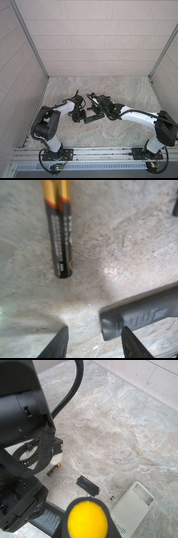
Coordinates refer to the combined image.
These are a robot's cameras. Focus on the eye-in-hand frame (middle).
how do i move the hand so it points straight at the black remote control at 173,307, left/right and up/down
Measure in m.
Right 0.085 m / up 0.010 m
What's the camera's distance to the black remote control at 173,307, in m?
~0.106 m
